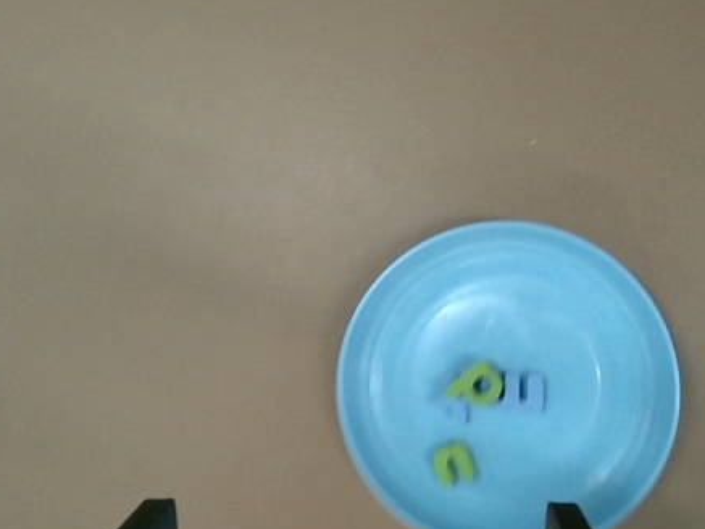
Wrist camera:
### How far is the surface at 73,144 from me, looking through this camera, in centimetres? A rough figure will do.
47 centimetres

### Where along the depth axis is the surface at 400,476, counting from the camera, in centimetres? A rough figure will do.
38 centimetres

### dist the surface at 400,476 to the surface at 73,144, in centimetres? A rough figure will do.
33 centimetres

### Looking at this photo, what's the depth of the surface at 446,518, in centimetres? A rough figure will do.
38 centimetres

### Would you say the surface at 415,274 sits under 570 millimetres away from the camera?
yes

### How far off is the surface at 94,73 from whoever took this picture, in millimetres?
463 millimetres

